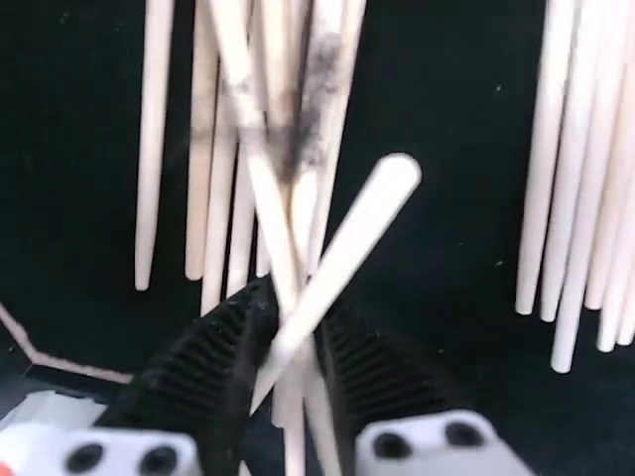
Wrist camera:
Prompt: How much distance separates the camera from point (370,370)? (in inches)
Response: 3.8 in

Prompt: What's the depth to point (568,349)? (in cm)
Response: 14.4 cm

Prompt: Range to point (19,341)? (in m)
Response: 0.155 m

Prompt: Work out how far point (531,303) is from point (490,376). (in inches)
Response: 1.3 in

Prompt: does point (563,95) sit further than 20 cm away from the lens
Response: no

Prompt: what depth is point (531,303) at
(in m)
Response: 0.137 m

